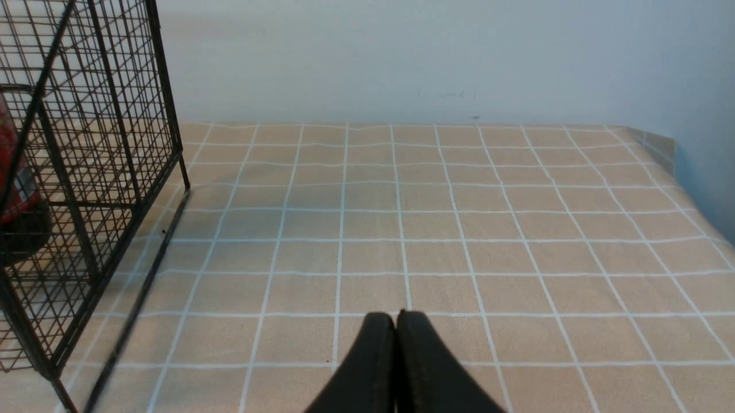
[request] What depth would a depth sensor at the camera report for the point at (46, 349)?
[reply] 296 mm
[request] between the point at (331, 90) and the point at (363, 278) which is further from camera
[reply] the point at (331, 90)
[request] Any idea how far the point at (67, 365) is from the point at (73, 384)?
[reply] 16 mm
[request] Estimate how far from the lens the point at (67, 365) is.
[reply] 304 mm
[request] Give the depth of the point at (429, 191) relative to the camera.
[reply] 478 mm
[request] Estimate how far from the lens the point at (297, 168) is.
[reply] 511 mm
